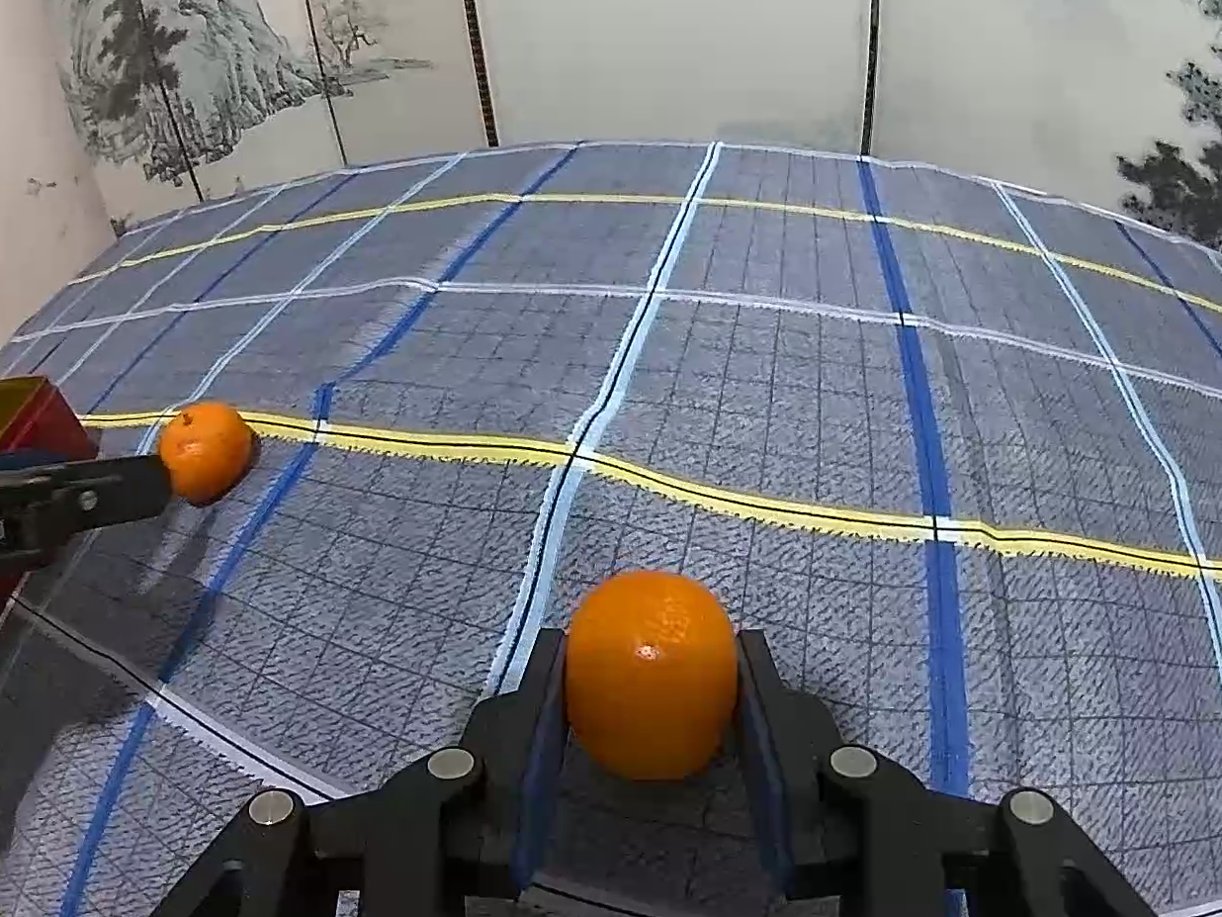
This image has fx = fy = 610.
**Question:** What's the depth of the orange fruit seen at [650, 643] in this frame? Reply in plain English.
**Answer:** About 0.098 m.

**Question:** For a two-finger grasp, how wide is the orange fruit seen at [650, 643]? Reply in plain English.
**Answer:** My estimate is 0.030 m.

